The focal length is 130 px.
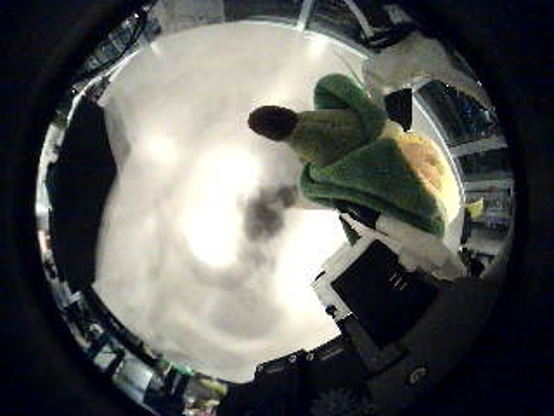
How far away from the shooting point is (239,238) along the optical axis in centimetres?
14.3

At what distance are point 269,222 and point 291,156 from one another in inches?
3.20

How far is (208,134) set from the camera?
0.138 metres

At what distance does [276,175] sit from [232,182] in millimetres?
50

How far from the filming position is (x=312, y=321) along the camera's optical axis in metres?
0.152

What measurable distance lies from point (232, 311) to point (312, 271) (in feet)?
0.400

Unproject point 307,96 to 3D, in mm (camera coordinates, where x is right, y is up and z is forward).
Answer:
(45, 154, 146)

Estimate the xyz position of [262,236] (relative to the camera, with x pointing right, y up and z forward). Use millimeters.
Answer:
(-15, -36, 145)

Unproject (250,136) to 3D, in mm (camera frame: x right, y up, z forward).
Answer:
(-30, 83, 143)

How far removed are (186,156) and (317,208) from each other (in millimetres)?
174

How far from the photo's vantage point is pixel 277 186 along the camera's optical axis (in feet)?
0.480

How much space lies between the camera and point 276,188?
14.6cm

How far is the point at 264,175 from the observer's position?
0.145m

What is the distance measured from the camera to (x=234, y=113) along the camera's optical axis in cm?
14.1

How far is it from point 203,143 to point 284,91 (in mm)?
132

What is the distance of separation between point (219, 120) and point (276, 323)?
28.9 cm

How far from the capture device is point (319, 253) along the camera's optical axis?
0.497 ft

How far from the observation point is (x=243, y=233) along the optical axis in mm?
143
